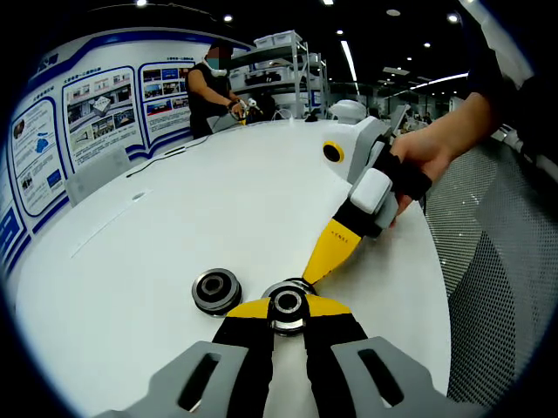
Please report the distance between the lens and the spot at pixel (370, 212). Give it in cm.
12.2 centimeters.

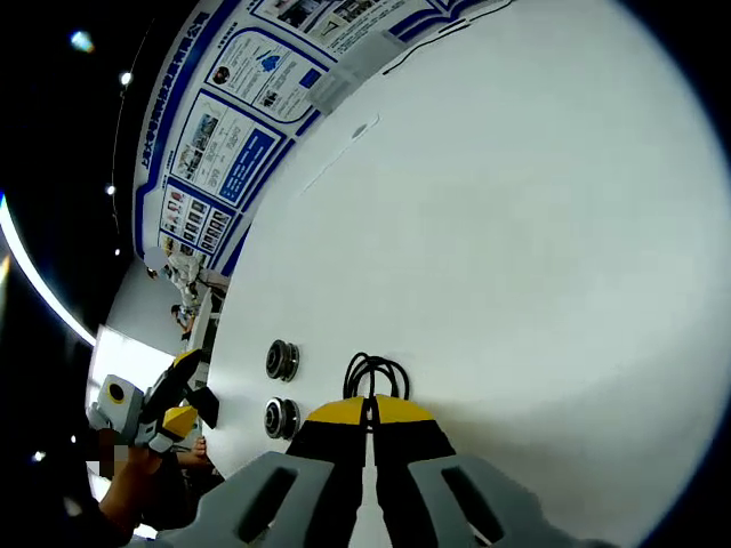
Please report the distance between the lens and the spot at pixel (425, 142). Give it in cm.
21.2 centimeters.

